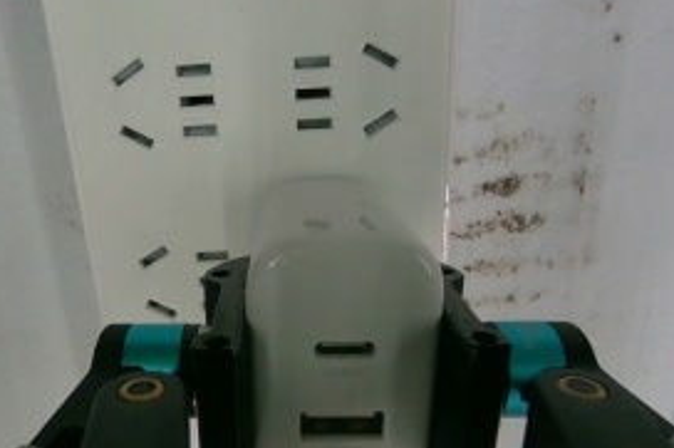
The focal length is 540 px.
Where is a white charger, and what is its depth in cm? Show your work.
Position in the image: (343, 280)
Edges: (253, 348), (434, 348)
Apparent span = 434 − 253 = 181 px
True span ≈ 2.8 cm
Distance = focal length × true span ÷ apparent span = 540 × 2.8 ÷ 181 = 8.4 cm
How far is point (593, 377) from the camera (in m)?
0.072
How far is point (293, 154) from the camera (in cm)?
12.0
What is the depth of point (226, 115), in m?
0.118
